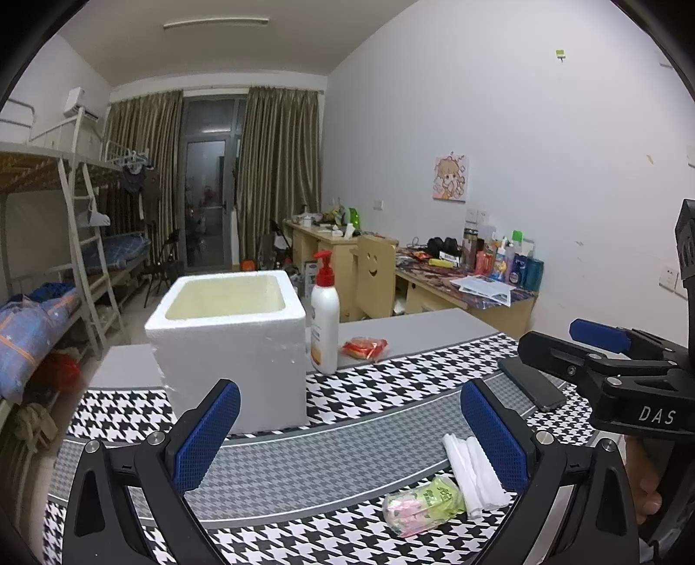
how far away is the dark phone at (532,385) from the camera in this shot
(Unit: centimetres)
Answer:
Approximately 39 cm
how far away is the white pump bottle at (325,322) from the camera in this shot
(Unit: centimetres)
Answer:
Approximately 40 cm
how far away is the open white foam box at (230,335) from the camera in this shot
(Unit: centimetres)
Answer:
Approximately 24 cm
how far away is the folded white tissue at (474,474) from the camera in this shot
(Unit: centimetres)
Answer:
Approximately 23 cm
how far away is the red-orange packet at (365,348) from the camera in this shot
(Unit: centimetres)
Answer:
Approximately 48 cm
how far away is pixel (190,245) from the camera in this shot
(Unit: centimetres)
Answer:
Approximately 335 cm
